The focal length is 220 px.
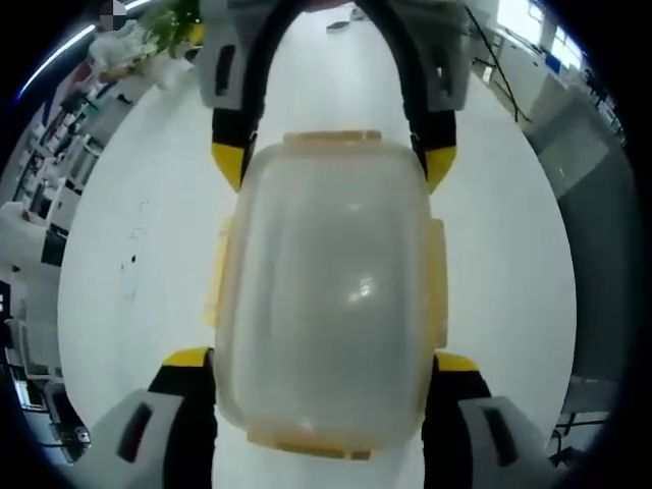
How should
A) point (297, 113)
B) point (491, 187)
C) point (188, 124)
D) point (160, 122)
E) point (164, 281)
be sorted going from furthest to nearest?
point (160, 122) > point (188, 124) > point (297, 113) > point (164, 281) > point (491, 187)

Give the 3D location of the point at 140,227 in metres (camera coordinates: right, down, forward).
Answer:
(-0.267, -0.035, 0.226)

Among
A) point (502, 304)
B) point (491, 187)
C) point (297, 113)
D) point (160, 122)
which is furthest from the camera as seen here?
point (160, 122)

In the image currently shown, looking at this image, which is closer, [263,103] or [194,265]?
[263,103]

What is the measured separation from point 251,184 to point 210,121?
0.254 meters

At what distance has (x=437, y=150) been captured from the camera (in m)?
0.094

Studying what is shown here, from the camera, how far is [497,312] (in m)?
0.138

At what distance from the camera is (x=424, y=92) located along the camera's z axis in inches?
2.73

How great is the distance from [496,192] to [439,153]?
0.142m

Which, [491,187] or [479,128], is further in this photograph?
[479,128]

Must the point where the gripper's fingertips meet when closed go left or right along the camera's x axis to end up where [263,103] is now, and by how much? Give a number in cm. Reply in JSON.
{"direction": "left", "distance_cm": 2.9}

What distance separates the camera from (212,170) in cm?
22.7

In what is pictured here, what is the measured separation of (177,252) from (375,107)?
292 mm

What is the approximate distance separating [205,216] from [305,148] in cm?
14.2

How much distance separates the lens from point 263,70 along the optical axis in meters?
0.072

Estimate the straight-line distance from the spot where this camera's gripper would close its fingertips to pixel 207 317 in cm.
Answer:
11.8

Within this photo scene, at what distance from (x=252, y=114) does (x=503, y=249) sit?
22.6cm

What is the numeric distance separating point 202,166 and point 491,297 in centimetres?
35.2

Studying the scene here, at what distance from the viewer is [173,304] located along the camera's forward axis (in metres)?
0.183

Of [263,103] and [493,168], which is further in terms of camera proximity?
[493,168]

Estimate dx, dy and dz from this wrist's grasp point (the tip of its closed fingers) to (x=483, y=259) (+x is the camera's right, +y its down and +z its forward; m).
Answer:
(0.144, -0.044, 0.029)

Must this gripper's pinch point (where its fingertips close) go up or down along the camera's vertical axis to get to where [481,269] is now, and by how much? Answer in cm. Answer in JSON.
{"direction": "up", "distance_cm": 3.5}

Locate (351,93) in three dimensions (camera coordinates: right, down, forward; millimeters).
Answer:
(38, -218, 237)

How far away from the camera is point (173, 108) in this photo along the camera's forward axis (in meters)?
0.334

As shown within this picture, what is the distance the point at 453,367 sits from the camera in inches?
2.91

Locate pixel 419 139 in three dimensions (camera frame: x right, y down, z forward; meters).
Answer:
(0.049, -0.058, 0.093)

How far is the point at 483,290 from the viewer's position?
0.146m
